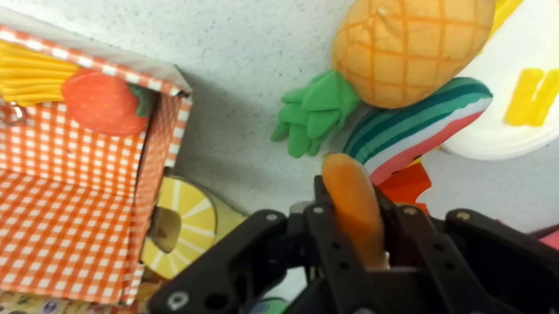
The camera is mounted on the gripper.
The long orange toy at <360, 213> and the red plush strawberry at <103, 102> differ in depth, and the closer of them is the long orange toy.
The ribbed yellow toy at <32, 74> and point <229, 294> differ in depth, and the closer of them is point <229, 294>.
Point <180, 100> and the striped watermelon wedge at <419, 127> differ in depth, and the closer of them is point <180, 100>.
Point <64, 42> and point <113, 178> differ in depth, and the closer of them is point <64, 42>.
